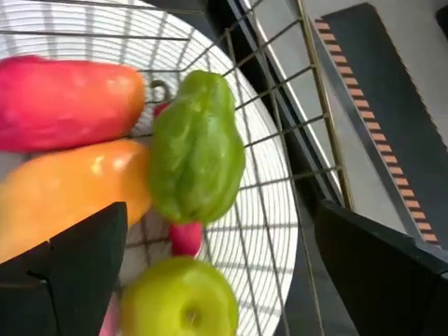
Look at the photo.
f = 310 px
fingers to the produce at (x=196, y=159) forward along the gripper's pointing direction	6.4 cm.
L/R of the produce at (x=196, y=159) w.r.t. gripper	Left.
